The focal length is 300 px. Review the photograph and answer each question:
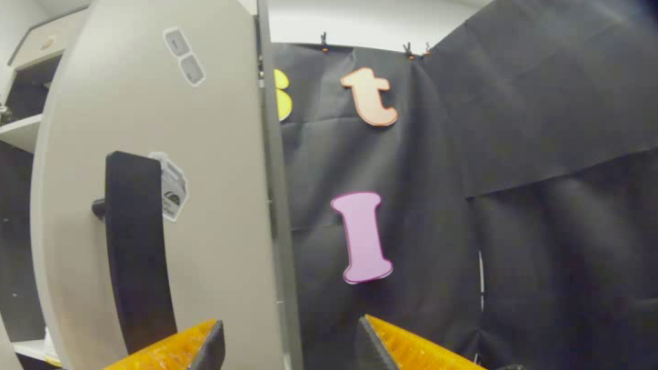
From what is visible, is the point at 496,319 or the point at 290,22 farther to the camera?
the point at 290,22

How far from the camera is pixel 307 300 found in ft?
2.716

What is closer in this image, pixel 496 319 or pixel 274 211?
pixel 274 211

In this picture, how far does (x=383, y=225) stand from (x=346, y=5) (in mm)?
1327

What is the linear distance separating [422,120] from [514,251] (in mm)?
643

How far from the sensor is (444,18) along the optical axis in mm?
1343

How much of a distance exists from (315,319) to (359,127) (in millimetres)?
755

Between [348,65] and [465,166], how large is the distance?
660 mm

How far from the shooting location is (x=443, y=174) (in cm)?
102.2

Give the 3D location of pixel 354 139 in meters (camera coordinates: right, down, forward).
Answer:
(0.095, -0.182, 1.016)

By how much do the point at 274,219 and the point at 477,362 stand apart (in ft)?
3.731

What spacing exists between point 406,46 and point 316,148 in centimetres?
80.1

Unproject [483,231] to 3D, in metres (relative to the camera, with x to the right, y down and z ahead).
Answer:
(0.564, 0.172, 0.932)

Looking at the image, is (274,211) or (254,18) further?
(254,18)

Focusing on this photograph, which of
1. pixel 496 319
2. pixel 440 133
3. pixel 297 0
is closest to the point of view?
pixel 496 319

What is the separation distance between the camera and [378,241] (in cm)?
90.9

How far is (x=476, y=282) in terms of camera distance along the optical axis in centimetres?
92.5

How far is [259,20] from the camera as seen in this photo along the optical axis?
39.8cm

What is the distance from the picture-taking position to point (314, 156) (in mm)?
970

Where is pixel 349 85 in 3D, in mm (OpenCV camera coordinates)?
(93, -445, 1094)

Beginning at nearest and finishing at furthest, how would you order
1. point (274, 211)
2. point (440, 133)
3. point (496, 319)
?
point (274, 211) → point (496, 319) → point (440, 133)

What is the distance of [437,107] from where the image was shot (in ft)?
3.647

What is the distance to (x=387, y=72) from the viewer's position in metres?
1.152
